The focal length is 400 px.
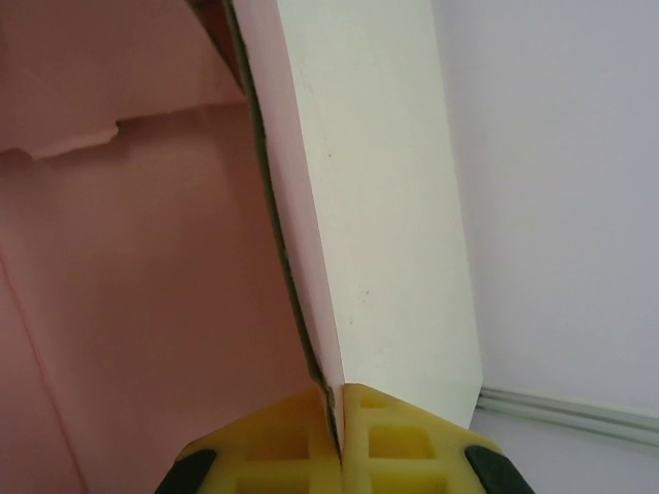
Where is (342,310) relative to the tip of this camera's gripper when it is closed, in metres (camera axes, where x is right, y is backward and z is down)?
(0.006, -0.188, 0.009)

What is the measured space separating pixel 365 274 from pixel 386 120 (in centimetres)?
13.2

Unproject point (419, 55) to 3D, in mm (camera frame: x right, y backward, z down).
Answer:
(88, -400, -192)

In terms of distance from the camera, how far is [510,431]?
2.046 ft

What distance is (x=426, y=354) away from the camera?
0.43 metres

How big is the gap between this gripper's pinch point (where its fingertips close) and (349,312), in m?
0.20

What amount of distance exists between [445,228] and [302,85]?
0.29 m

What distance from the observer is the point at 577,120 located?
421 mm

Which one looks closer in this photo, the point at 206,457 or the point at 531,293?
the point at 206,457

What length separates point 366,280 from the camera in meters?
0.31

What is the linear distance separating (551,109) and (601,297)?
0.24 meters

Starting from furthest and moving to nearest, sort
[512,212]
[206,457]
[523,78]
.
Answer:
1. [512,212]
2. [523,78]
3. [206,457]

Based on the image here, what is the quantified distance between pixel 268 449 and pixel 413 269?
1.097ft

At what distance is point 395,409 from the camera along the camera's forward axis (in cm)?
7.7

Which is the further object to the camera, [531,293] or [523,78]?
[531,293]

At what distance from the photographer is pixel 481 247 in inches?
21.19

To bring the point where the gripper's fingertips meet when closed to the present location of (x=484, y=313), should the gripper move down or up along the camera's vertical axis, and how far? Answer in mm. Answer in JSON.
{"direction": "down", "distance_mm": 61}

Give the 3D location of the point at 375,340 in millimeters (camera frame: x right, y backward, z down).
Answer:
(35, -326, 76)

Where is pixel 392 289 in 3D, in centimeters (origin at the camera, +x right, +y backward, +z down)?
(5.3, -35.2, 3.8)

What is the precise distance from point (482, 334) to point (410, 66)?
40.3 centimetres

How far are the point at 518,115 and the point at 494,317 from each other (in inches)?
11.08

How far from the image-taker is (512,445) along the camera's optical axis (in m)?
0.61

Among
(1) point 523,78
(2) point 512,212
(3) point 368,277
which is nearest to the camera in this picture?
(3) point 368,277

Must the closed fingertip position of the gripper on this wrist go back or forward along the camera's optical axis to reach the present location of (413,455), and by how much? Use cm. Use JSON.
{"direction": "back", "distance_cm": 2.1}

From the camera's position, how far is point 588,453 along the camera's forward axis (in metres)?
0.57

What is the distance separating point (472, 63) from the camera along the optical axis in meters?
0.44

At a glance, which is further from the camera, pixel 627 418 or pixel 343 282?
pixel 627 418
